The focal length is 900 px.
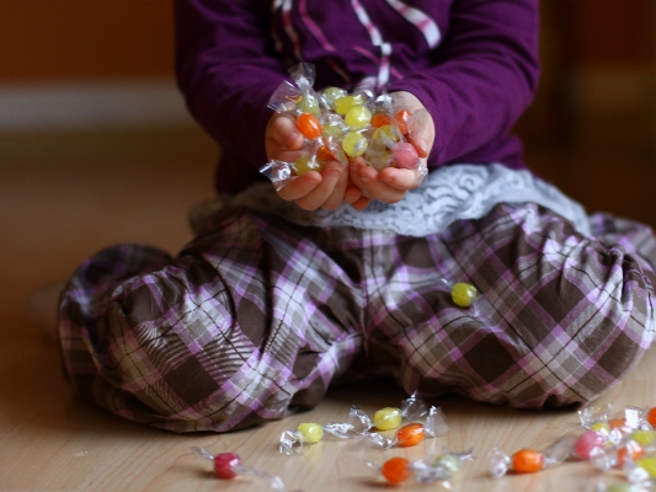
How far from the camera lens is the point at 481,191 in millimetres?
892

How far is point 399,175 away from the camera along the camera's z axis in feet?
2.37

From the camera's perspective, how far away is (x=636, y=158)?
6.50ft

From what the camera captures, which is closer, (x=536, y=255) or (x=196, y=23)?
(x=536, y=255)

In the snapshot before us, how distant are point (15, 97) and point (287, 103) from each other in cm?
197

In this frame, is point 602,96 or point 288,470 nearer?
point 288,470

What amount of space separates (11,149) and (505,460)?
2.17 m

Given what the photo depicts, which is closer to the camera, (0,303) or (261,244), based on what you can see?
(261,244)

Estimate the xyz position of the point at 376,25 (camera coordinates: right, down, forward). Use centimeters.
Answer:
(5, -23, 94)

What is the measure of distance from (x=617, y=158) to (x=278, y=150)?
1.41 metres

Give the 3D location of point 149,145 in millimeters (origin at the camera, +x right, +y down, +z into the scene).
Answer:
(-498, -280, 2521)

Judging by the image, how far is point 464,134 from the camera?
85cm

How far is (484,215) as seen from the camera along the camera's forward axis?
0.88 metres

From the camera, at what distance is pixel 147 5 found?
2.44 metres

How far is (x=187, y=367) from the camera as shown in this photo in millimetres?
751

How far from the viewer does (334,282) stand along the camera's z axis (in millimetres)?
831

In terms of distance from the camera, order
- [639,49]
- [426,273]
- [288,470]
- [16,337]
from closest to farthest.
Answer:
[288,470]
[426,273]
[16,337]
[639,49]

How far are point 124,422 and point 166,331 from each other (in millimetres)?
108

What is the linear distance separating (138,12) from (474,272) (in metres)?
1.86

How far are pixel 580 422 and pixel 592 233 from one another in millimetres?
314

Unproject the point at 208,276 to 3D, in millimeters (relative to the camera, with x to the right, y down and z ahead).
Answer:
(-108, 27, 816)

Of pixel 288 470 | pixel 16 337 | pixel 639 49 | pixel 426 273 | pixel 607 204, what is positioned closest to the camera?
pixel 288 470

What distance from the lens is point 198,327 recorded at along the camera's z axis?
0.76 m
